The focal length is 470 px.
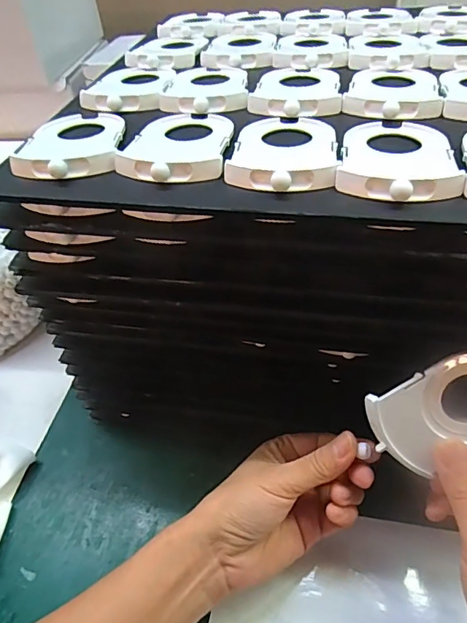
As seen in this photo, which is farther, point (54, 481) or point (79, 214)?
point (54, 481)

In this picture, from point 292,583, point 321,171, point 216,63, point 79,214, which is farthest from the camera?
point 216,63

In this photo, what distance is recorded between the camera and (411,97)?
0.939 feet

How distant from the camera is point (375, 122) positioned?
27.9 cm

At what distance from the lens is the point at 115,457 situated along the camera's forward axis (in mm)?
398

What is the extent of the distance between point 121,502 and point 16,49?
607 mm

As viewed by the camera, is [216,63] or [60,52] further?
[60,52]

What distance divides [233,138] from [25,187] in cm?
11.9

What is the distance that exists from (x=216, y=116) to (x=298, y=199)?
104 mm

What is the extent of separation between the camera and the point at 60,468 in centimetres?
39.1

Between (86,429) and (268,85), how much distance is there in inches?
12.54

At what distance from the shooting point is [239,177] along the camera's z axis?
9.55 inches

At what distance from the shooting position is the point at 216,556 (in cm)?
27.9

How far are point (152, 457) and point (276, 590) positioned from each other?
14.2 centimetres

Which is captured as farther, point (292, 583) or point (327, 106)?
point (292, 583)

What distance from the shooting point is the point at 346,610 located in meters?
0.309

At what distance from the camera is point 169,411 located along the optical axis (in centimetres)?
38.6

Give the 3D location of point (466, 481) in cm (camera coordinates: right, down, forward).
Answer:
(12.4, 9.0, 24.8)

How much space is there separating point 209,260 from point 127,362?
0.131 metres

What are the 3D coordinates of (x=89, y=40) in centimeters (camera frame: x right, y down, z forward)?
(-23.7, -44.6, 77.0)

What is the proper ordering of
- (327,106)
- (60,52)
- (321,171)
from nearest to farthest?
(321,171) → (327,106) → (60,52)

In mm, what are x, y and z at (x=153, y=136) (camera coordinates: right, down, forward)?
(-48, -105, 281)

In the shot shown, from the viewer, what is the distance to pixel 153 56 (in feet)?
1.214
